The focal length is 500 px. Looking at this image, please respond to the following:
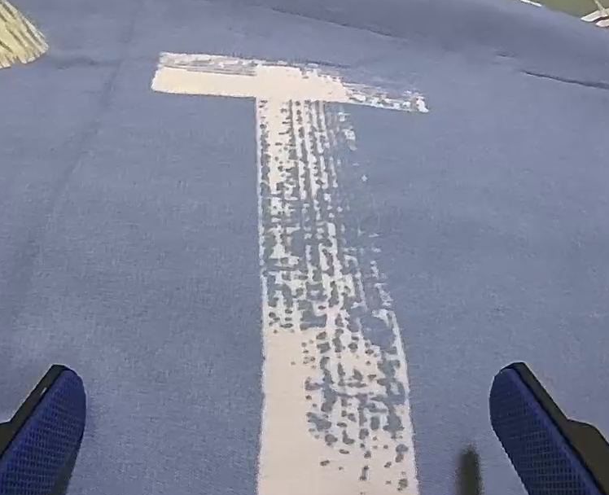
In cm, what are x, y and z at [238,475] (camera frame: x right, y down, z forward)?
(-1.5, 5.4, 11.0)

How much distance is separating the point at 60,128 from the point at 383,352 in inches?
5.54

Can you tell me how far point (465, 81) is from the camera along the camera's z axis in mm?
224

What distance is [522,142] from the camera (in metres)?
0.203

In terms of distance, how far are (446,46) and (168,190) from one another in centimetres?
16.4

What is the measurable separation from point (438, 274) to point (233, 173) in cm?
7.6

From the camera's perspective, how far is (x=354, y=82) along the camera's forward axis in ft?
0.689

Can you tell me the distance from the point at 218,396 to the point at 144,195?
72 mm

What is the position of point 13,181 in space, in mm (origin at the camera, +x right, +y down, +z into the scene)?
(-101, -23, 153)

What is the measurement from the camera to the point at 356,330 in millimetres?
138

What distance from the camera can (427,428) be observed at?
4.85 inches

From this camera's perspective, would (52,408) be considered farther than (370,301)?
No

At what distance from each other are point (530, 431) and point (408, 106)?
0.150 meters

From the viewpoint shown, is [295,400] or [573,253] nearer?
[295,400]

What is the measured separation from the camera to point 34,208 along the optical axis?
0.482ft

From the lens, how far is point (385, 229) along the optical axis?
0.162m

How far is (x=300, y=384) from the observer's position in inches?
4.98

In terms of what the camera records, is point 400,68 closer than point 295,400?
No

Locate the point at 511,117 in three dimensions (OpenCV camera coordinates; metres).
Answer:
(0.096, -0.059, 0.212)

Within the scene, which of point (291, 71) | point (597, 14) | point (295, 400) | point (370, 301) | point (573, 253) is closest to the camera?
point (295, 400)

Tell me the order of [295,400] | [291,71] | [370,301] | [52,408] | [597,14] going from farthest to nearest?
[597,14] → [291,71] → [370,301] → [295,400] → [52,408]

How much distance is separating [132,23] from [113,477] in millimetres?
201

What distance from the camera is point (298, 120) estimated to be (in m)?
0.189
